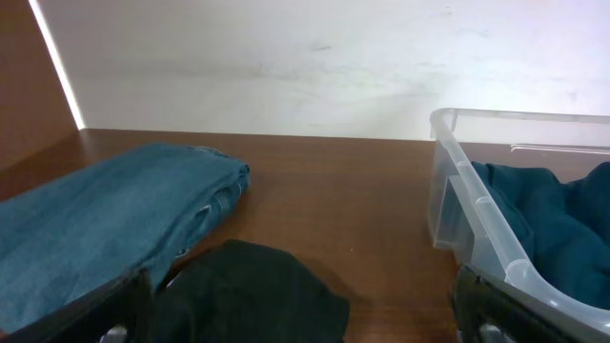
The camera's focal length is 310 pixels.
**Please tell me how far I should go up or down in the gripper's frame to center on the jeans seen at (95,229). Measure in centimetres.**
down: 10.7 cm

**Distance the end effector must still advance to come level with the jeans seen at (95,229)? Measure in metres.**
0.170 m

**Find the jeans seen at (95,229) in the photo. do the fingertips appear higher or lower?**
lower

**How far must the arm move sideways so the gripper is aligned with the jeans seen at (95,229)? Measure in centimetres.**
left: 20.2 cm

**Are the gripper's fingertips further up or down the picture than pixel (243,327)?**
up

